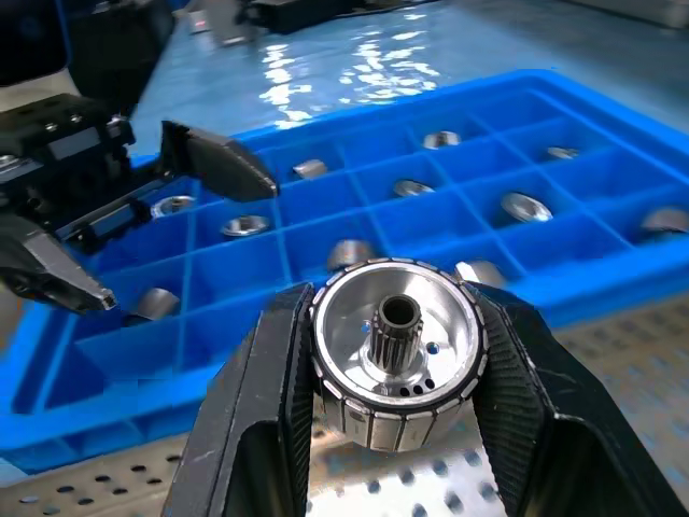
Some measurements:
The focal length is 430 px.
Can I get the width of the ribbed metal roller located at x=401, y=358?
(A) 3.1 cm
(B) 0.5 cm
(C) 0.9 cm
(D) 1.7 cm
A
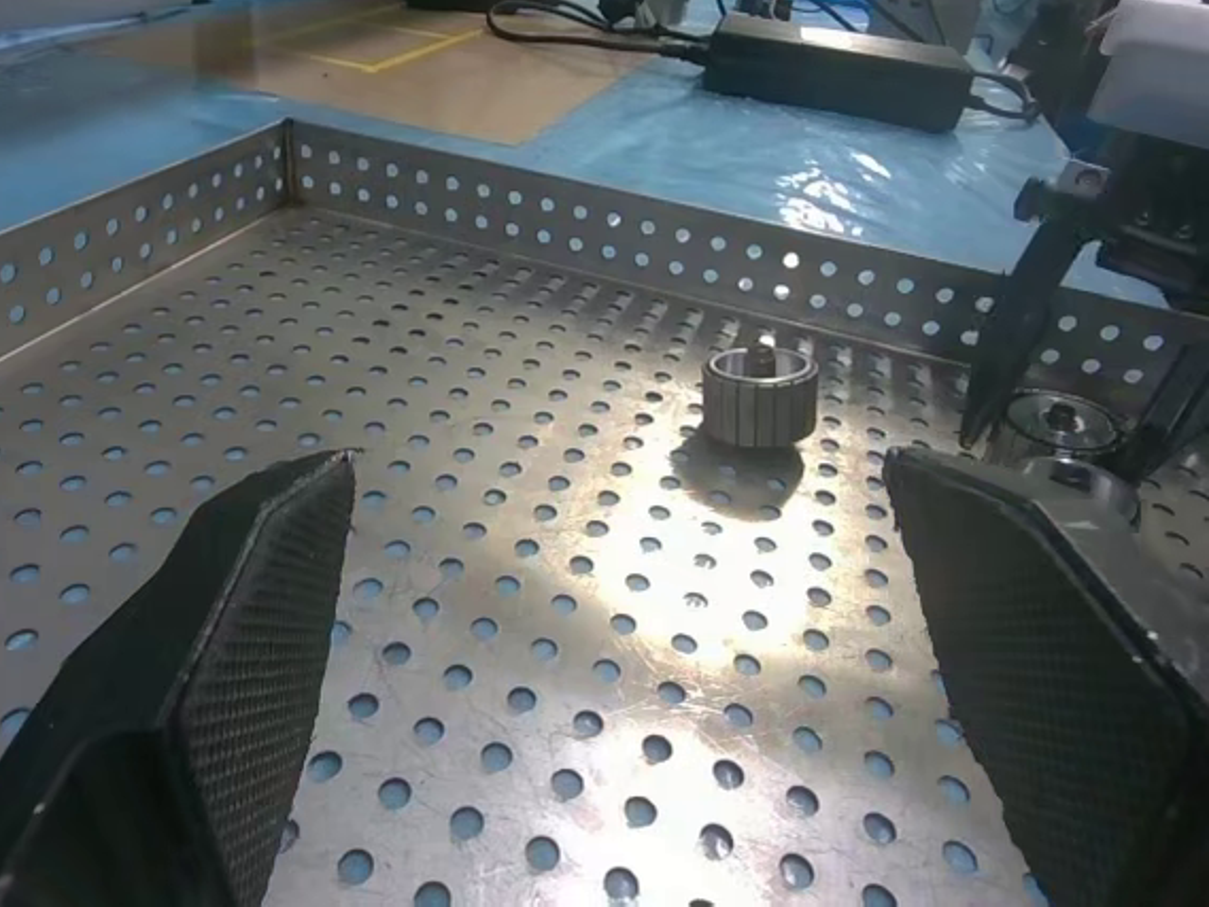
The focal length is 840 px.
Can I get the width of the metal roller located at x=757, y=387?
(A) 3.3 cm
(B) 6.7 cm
A
